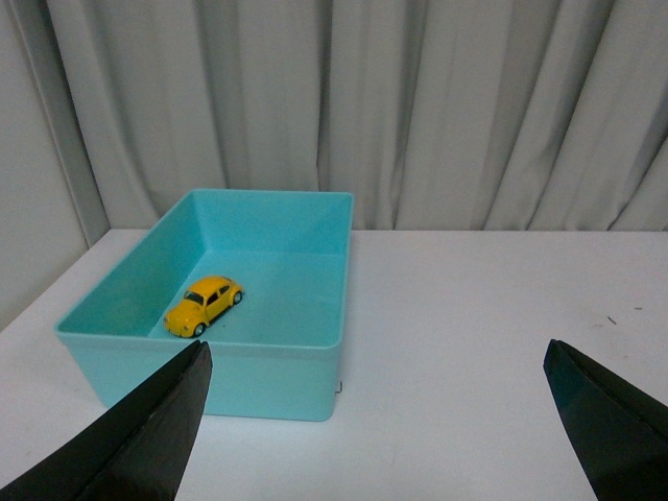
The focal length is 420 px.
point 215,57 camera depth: 548 millimetres
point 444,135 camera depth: 591 millimetres
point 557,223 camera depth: 684 millimetres
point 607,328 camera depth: 498 millimetres
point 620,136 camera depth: 583 millimetres
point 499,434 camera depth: 375 millimetres
